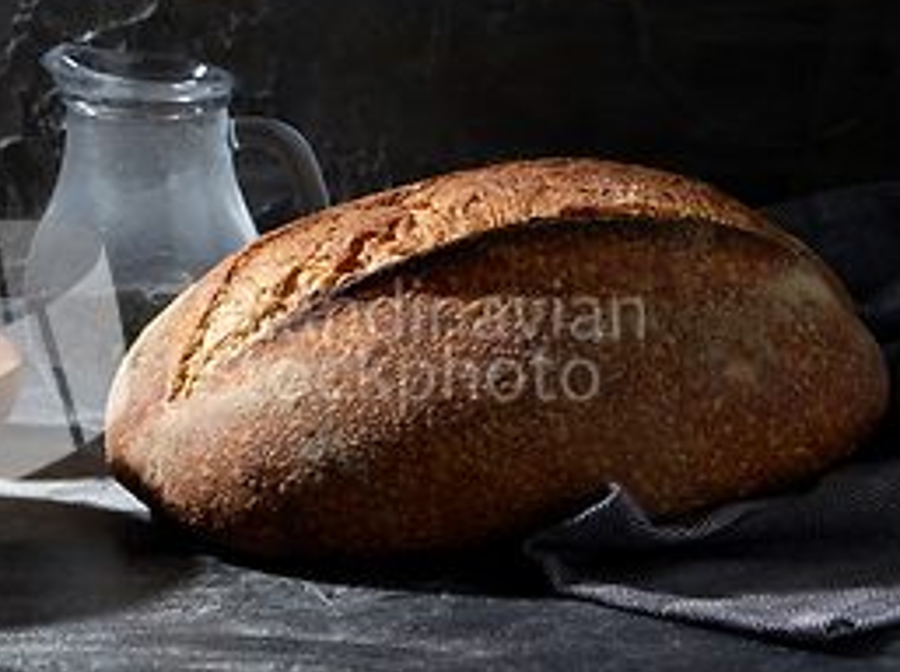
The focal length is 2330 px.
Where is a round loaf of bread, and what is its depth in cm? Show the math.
Location: (492, 365)
Edges: (113, 414), (856, 316)
Apparent size = sqrt((856 - 113)^2 + (414 - 316)^2) = 749 px
Real size ≈ 29.5 cm
Distance = focal length * real size / apparent size = 2330 * 29.5 / 749 = 91.8 cm
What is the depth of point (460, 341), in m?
0.91
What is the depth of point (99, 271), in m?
1.03
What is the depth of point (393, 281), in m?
0.92
